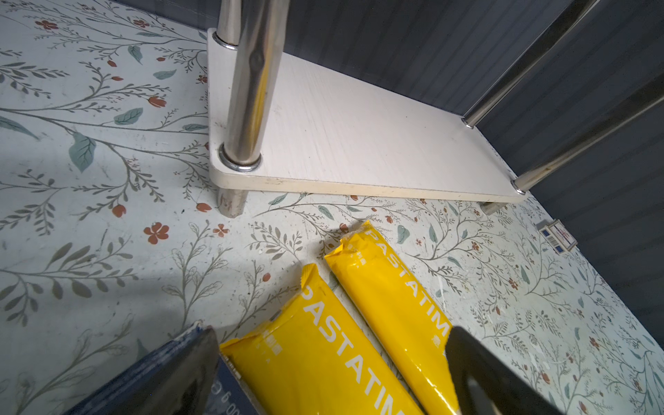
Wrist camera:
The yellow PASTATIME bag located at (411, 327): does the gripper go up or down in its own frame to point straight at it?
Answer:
Down
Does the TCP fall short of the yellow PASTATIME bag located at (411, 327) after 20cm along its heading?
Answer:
No
